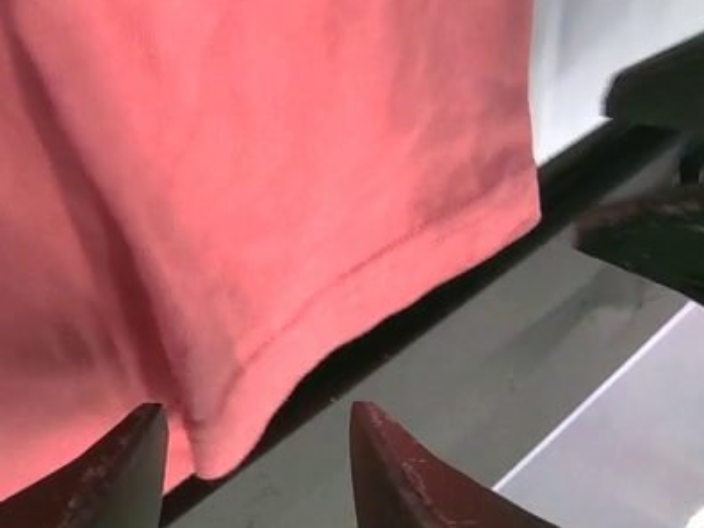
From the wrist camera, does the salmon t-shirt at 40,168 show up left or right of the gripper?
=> Left.
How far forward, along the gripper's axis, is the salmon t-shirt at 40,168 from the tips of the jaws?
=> Around 2.1 cm.
